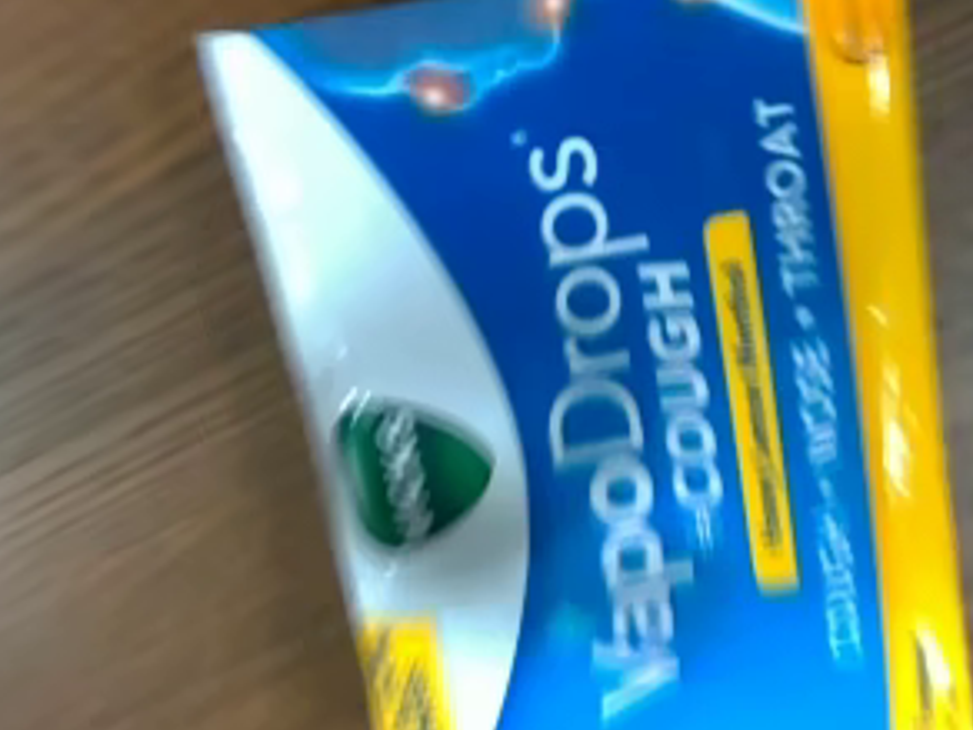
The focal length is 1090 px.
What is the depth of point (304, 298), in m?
0.129
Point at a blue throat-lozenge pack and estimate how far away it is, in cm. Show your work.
Pixel: (578, 161)
Endpoints: (313, 450), (932, 334)
Size in pixels = sqrt((932 - 313)^2 + (450 - 334)^2) = 630 px
Real size ≈ 7.7 cm
Distance = focal length * real size / size in pixels = 1090 * 7.7 / 630 = 13.3 cm
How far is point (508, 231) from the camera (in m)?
0.128
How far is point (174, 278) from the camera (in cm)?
16.1
